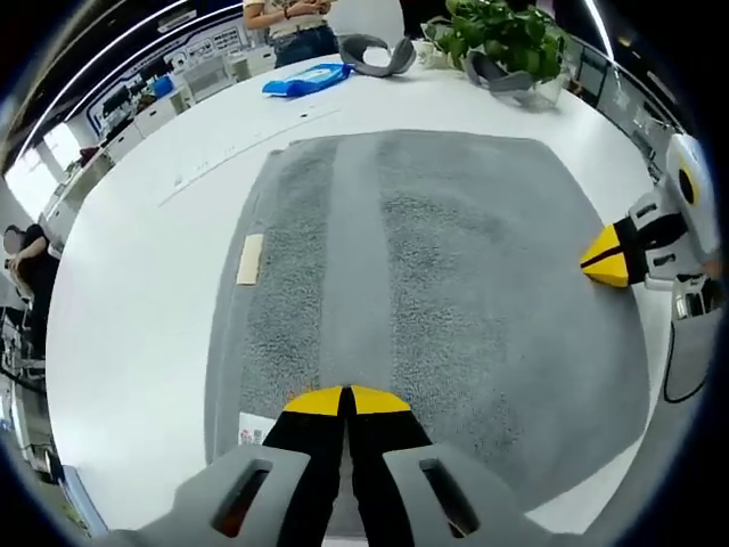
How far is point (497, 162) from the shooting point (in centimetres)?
19.5

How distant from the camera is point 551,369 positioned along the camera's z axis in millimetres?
104

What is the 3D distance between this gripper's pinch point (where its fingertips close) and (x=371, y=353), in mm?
15

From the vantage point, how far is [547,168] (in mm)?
192

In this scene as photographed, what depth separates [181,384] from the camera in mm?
125

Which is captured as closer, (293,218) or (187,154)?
(293,218)

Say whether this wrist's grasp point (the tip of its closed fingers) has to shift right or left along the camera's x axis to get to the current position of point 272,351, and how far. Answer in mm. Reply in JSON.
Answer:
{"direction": "left", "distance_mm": 45}

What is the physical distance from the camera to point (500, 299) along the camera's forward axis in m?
0.13

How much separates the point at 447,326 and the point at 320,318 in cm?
7.2

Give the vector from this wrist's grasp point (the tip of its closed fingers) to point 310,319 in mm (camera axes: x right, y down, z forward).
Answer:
(-24, -26, 13)

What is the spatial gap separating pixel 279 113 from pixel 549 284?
0.41m

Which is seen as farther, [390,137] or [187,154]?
[187,154]

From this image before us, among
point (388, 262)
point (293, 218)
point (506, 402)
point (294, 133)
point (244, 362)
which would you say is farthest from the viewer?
point (294, 133)

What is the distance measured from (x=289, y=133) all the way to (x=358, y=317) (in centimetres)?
25.8

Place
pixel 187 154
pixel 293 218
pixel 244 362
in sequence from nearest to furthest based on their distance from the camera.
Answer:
pixel 244 362 < pixel 293 218 < pixel 187 154

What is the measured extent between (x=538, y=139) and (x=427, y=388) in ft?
1.27

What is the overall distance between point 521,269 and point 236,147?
350 mm

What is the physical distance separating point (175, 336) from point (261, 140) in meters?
0.26

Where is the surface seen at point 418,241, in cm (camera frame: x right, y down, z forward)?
(4.2, -2.4, 15.6)

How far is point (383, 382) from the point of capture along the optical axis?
0.382ft

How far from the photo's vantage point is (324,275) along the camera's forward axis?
0.15 meters

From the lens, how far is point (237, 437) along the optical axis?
0.10 meters

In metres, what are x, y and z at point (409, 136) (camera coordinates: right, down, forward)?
(0.059, -0.154, 0.226)

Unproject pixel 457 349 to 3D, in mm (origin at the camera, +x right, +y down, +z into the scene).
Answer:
(56, 39, 120)

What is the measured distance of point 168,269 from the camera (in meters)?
0.17

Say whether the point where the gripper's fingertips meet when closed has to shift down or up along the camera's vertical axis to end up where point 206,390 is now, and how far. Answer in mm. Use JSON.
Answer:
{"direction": "down", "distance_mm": 22}

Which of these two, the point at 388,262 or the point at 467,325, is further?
the point at 388,262
